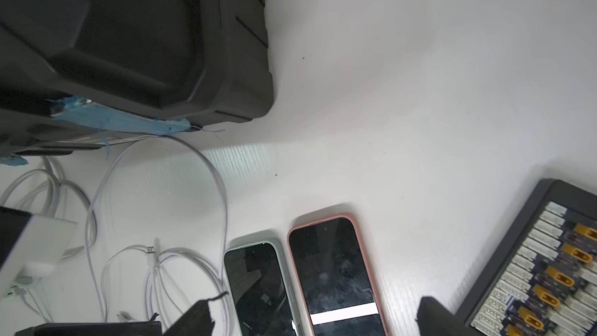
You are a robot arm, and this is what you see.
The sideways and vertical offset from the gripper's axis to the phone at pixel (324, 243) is 1.0cm right and 6.9cm down.
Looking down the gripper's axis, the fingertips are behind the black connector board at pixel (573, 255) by 6.3cm.
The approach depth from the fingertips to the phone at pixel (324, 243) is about 11.9cm.
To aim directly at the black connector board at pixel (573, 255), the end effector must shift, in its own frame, down.
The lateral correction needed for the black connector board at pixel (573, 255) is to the right.
